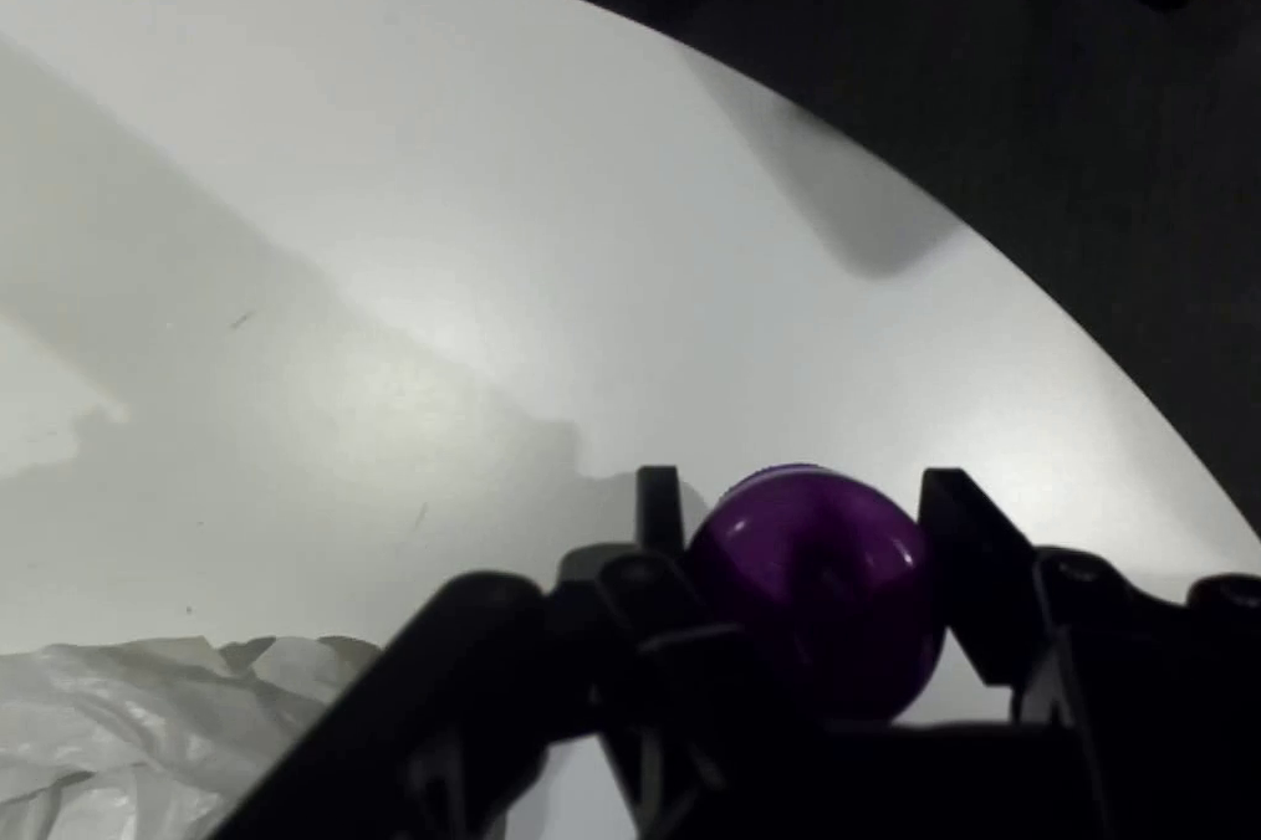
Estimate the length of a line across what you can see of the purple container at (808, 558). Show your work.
True size ≈ 4.4 cm
Edge pixels: (734, 487), (928, 679)
Size in pixels = √((928 − 734)² + (679 − 487)²) = 273 px
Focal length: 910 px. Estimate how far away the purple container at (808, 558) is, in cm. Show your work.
Distance = focal length × true size / size in pixels = 910 × 4.4 / 273 = 14.7 cm
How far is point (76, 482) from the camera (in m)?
0.325
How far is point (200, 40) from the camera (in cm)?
33.8
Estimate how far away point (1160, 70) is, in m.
1.120
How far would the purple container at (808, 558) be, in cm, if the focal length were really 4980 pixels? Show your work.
Distance = focal length × true size / size in pixels = 4980 × 4.4 / 273 = 80.3 cm
